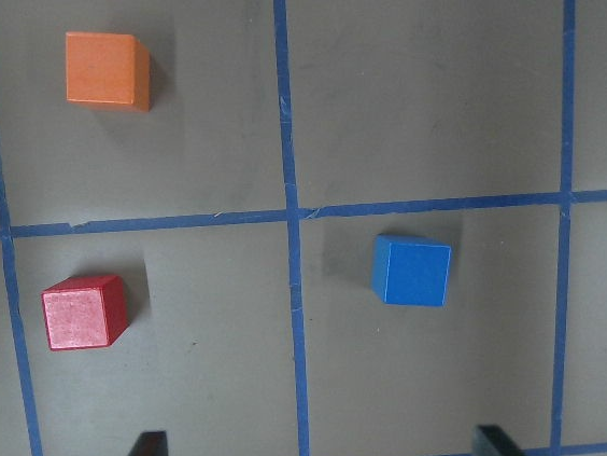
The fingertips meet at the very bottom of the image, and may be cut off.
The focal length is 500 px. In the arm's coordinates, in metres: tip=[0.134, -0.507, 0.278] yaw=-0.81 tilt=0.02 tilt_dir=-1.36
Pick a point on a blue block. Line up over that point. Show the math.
Blue block: at (410, 264)
Where the gripper would land: (290, 293)
Error right in the picture ≈ 0.092 m
Error up in the picture ≈ 0.030 m
Picture right, in the arm's axes = (cos(yaw), sin(yaw)) = (cos(-0.81), sin(-0.81)) = (0.689, -0.724)
Picture up, in the arm's axes = (-sin(yaw), cos(yaw)) = (0.724, 0.689)
Move = error right × picture right + error up × picture up = 0.092 × (0.689, -0.724) + 0.030 × (0.724, 0.689) = (0.085, -0.046) m
Goal = tip + move = (0.134, -0.507) + (0.085, -0.046) = (0.219, -0.553) m
Distance to move = √(0.085² + (-0.046)²) = 0.097 m
Lined up before the move (within 0.02 m)? 0.097 ≥ 0.02, so no
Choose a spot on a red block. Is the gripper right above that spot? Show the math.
Red block: at (85, 309)
Where the gripper would land: (290, 293)
Error right in the picture ≈ -0.160 m
Error up in the picture ≈ -0.001 m
Picture right, in the arm's axes = (cos(yaw), sin(yaw)) = (cos(-0.81), sin(-0.81)) = (0.689, -0.724)
Picture up, in the arm's axes = (-sin(yaw), cos(yaw)) = (0.724, 0.689)
Move = error right × picture right + error up × picture up = -0.160 × (0.689, -0.724) + (-0.001) × (0.724, 0.689) = (-0.111, 0.115) m
Goal = tip + move = (0.134, -0.507) + (-0.111, 0.115) = (0.023, -0.392) m
Distance to move = √((-0.111)² + 0.115²) = 0.160 m
Lined up (within 0.02 m)? 0.160 ≥ 0.02, so no
